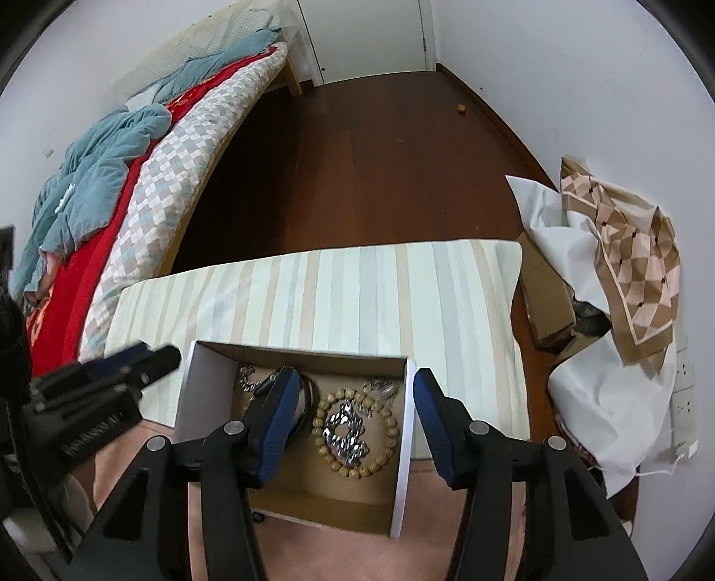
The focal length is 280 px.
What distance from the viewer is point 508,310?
0.838ft

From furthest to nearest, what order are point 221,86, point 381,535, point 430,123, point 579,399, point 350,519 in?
point 430,123, point 221,86, point 579,399, point 350,519, point 381,535

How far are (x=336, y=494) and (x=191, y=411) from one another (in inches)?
5.57

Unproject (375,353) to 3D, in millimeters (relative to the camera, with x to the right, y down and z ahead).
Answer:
(18, 45, 246)

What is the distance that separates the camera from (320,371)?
9.10 inches

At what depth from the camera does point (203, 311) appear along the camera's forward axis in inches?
11.67

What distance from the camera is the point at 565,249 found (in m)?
0.47

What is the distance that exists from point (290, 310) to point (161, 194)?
46.7 cm

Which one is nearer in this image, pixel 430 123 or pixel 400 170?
pixel 400 170

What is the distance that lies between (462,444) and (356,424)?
16.0 cm

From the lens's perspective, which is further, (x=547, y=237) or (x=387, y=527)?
(x=547, y=237)

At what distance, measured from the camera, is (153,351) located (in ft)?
0.45

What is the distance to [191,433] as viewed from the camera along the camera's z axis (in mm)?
186

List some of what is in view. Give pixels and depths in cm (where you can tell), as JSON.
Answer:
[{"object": "patterned scarf", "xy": [626, 250]}, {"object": "rumpled blue-grey quilt", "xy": [93, 178]}, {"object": "red blanket", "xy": [85, 267]}, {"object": "white door", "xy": [367, 35]}, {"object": "bed", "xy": [187, 148], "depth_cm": 53.3}, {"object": "dark wooden floor", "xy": [367, 170], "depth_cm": 101.0}]

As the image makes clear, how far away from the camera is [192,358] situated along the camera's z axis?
19.7cm

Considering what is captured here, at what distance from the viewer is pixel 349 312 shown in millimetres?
267

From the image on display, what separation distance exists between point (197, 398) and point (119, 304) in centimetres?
32.4

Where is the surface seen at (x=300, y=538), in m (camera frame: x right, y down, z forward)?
(-0.049, 0.214, 0.180)
